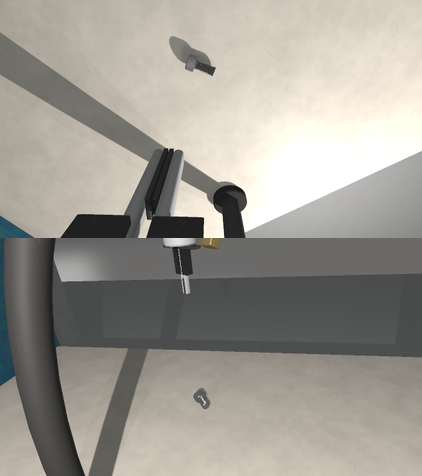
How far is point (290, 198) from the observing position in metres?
0.53

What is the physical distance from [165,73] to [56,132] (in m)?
0.29

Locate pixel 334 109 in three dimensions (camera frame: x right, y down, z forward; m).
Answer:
(0.277, -0.022, 0.431)

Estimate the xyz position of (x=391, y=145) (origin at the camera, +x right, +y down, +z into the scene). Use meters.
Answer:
(0.442, 0.064, 0.470)

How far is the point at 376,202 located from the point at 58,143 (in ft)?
6.80

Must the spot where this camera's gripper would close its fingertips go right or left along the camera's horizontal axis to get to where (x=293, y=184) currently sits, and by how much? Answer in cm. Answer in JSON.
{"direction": "right", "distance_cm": 24.3}

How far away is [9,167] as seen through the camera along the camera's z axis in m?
0.48

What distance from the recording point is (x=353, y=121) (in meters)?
0.44

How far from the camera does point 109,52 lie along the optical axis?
377 millimetres

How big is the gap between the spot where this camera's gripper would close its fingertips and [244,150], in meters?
0.39

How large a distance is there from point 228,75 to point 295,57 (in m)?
0.14

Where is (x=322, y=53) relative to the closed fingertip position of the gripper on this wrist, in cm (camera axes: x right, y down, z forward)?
(24.5, -15.2, 28.4)

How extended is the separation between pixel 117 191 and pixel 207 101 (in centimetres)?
35.1

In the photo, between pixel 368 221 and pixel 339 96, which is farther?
pixel 368 221

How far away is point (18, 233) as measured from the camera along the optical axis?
55.2cm

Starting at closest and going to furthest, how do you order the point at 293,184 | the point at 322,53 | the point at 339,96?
the point at 322,53, the point at 339,96, the point at 293,184

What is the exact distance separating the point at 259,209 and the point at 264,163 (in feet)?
0.52

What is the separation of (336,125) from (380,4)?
246 millimetres

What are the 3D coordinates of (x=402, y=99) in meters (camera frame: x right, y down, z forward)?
(0.423, -0.042, 0.425)

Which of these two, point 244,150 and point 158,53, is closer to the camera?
point 158,53

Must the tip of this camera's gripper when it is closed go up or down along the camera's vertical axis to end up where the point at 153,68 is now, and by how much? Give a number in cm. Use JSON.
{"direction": "up", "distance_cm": 12.2}

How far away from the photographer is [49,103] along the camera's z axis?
1.361 ft

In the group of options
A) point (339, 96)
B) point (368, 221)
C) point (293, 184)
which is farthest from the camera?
point (368, 221)

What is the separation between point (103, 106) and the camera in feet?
1.38

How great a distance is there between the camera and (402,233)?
167.1cm

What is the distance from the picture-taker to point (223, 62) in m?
0.39

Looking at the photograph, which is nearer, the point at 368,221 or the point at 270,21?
the point at 270,21
